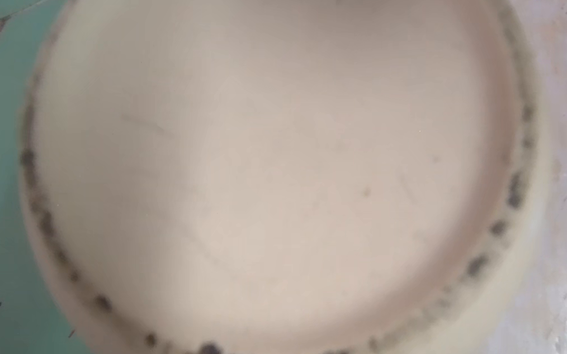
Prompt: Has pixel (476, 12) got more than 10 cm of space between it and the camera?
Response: Nope.

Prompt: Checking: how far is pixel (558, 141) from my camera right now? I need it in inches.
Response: 5.7 in.

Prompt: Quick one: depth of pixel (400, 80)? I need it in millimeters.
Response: 56 mm or so.

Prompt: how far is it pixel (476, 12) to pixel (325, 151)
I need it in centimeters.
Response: 2.9 cm

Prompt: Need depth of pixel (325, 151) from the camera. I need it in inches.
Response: I'd estimate 2.2 in.

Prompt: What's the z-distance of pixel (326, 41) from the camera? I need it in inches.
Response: The camera is 2.3 in from pixel (326, 41).

